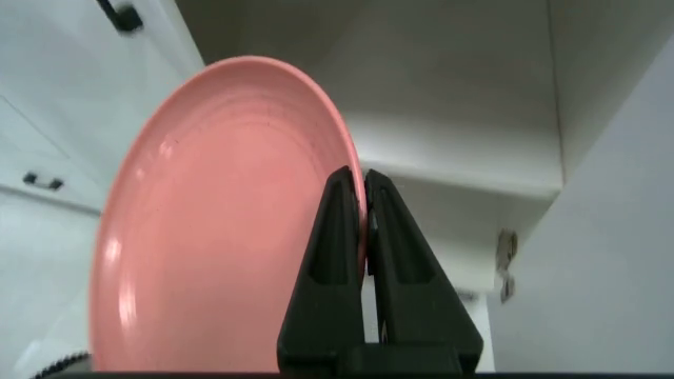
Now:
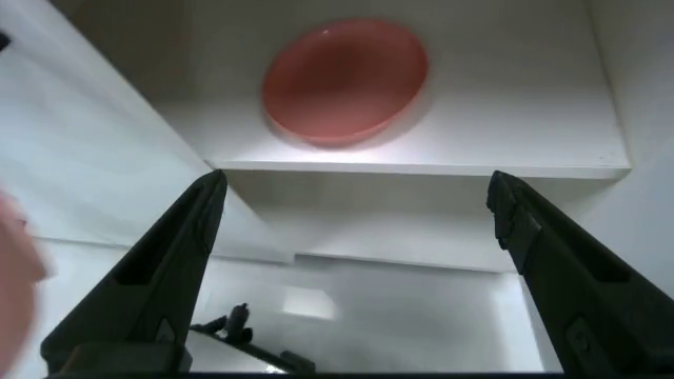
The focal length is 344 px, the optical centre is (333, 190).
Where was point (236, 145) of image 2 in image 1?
hidden
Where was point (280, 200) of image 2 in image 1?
hidden
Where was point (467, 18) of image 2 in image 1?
[462, 65]
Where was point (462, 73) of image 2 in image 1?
[452, 101]
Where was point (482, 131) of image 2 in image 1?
[460, 141]
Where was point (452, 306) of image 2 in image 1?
hidden
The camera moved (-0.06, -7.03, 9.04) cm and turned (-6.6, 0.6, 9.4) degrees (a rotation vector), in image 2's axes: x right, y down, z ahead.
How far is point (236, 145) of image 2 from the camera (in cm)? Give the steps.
In image 1: hidden, so can't triangulate
Estimated depth ≈ 33.1 cm
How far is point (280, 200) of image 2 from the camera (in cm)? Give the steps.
In image 1: hidden, so can't triangulate
Estimated depth ≈ 60.9 cm
